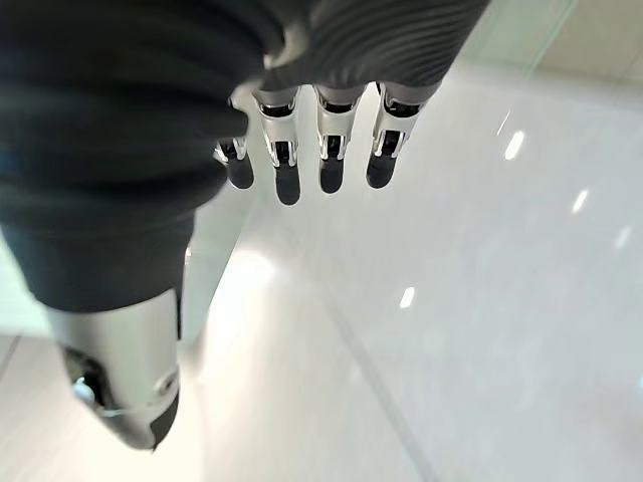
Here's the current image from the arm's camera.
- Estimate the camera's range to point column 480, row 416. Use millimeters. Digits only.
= 518
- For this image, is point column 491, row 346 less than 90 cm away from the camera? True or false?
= True.
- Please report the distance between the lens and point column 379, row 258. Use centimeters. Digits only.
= 68.9
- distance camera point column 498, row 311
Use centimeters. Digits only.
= 55.3
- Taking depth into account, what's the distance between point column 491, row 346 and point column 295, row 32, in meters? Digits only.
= 0.601
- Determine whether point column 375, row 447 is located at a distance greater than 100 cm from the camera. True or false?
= False.
